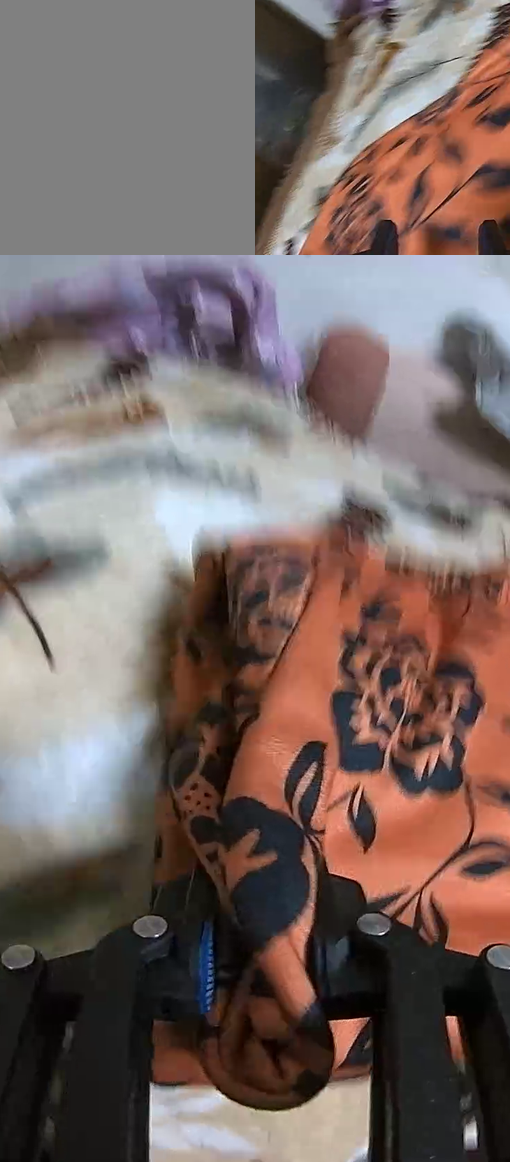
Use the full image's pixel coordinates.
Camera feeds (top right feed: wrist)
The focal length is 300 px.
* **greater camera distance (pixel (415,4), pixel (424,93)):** pixel (415,4)
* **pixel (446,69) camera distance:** 0.390 metres
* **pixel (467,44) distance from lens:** 0.385 metres
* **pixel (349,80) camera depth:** 0.700 metres
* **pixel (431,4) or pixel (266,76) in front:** pixel (431,4)
